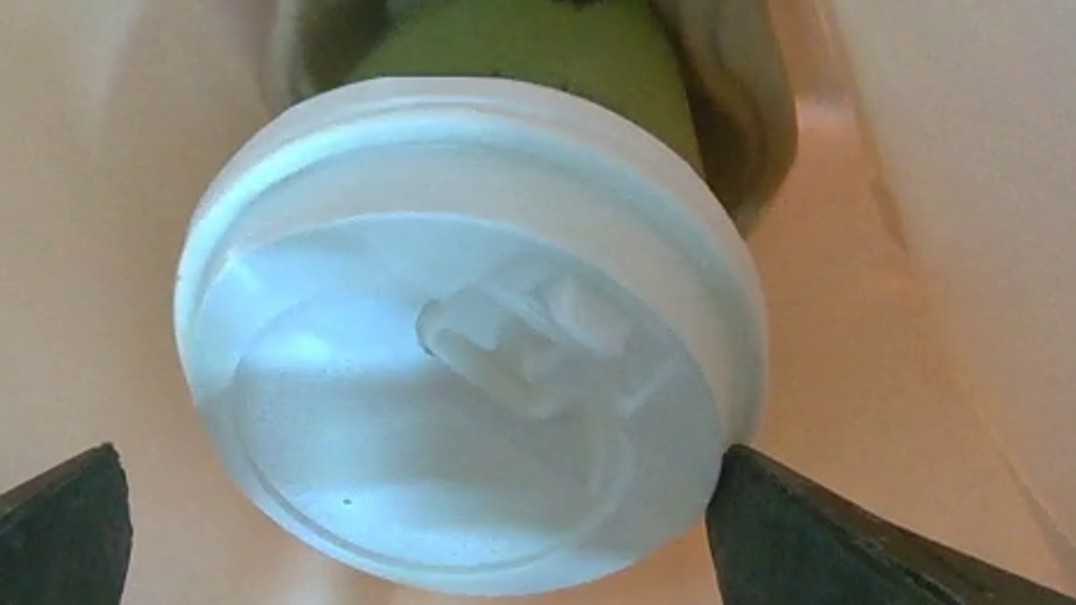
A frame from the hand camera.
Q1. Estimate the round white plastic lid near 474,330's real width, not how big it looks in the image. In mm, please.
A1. About 82 mm, judging by the image.

